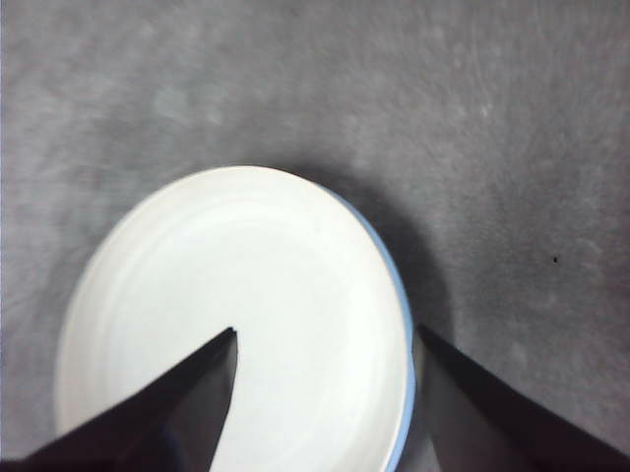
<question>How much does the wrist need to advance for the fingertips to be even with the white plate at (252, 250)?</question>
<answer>roughly 133 mm</answer>
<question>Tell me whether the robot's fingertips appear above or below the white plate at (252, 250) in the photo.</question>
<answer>below</answer>
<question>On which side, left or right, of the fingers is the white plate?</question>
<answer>left</answer>
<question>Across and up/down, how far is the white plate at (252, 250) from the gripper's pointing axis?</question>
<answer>left by 42 mm, down by 30 mm</answer>
